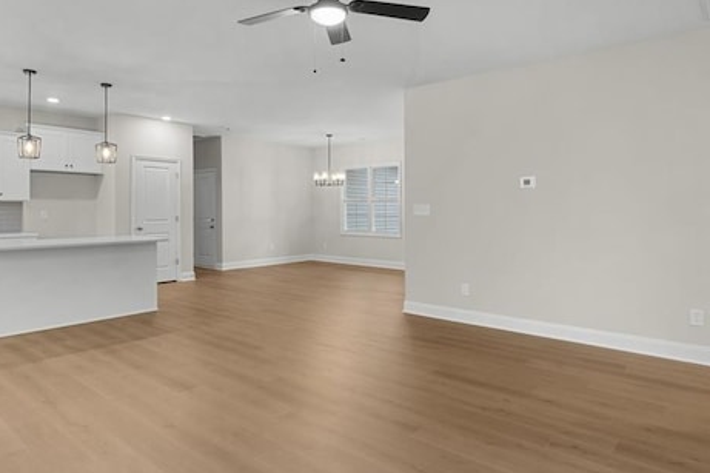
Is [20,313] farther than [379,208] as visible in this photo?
No

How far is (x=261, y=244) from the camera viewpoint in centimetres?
1047

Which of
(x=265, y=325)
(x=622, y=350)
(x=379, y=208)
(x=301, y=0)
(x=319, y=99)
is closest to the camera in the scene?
(x=301, y=0)

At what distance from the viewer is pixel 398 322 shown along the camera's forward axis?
5.33 meters

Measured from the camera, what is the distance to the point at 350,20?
366cm

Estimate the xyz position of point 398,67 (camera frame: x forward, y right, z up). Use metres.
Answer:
(4.82, 0.44, 1.77)

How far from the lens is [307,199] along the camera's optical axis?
11519mm

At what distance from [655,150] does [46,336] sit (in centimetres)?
593

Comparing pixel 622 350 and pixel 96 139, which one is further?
pixel 96 139

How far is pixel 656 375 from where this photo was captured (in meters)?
3.72

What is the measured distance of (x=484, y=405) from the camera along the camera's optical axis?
312cm

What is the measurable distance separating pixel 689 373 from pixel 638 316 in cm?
62

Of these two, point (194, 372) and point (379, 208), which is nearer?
point (194, 372)

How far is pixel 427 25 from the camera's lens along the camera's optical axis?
373 centimetres

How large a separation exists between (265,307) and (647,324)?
4133 mm

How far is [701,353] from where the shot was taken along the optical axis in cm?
397

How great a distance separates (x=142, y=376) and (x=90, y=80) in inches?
141

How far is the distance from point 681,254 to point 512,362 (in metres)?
1.69

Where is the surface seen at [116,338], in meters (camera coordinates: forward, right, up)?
(4.61, -2.35, -0.99)

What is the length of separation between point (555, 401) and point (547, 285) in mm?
1754

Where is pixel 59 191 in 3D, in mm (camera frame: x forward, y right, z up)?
(6925, -4463, 682)

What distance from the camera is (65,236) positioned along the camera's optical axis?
7015 mm

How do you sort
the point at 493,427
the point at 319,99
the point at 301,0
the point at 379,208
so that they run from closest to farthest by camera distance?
the point at 493,427 → the point at 301,0 → the point at 319,99 → the point at 379,208
